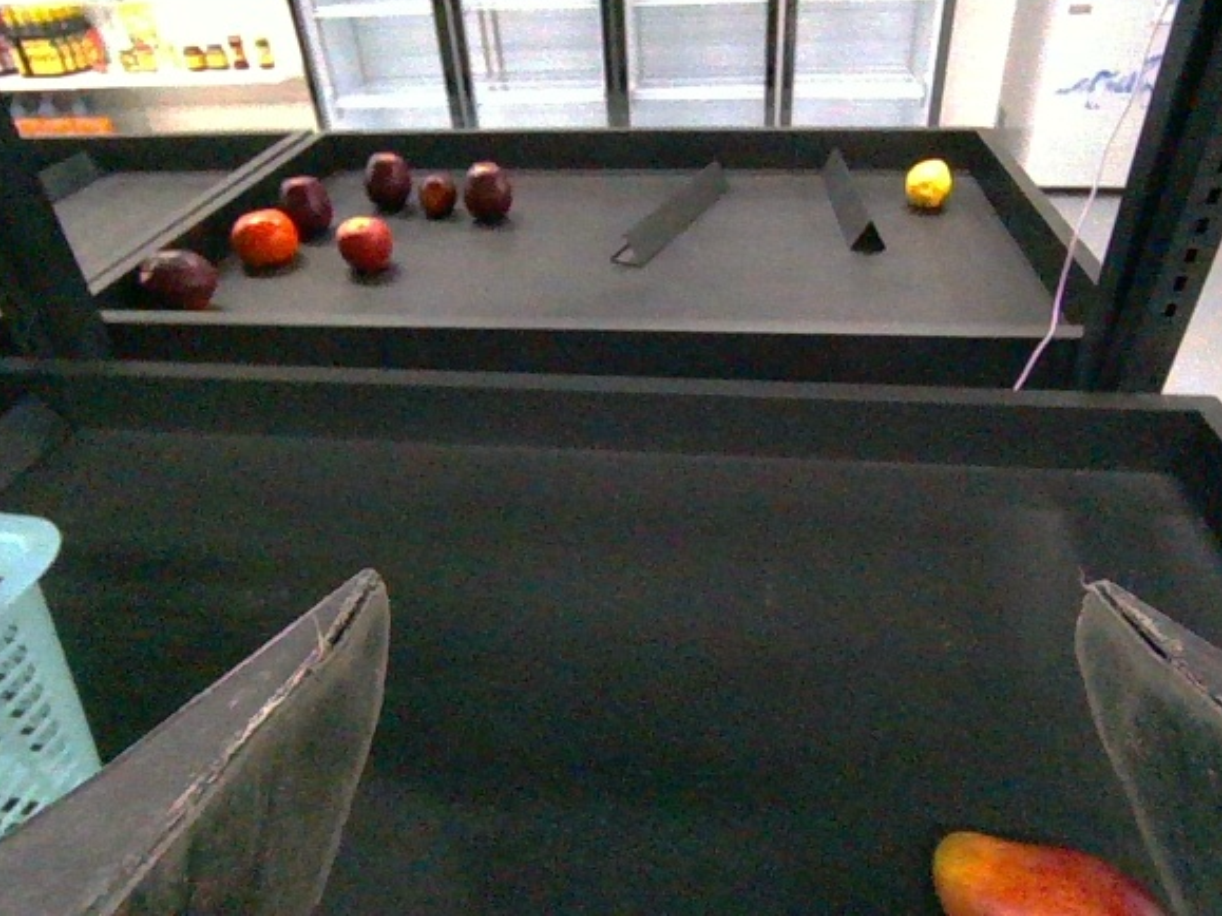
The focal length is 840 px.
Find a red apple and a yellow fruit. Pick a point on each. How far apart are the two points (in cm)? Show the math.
Red apple: at (486, 182), depth ≈ 132.5 cm
Yellow fruit: at (927, 178), depth ≈ 133.5 cm
Difference in the image plane ≈ 70.0 cm
Depth difference = 133.5 − 132.5 = 1.0 cm
Straight-line distance = √(difference in the image plane² + depth difference²) = √(70.0² + 1.0²) = 70.0 cm
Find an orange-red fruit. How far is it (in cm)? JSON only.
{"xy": [988, 874], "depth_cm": 43.6}
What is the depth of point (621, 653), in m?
0.615
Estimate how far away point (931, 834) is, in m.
0.493
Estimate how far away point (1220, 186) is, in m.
0.674
